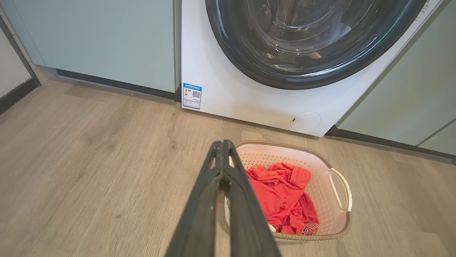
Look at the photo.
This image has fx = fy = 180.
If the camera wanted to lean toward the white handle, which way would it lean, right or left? Right.
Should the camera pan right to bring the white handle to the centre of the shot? Yes.
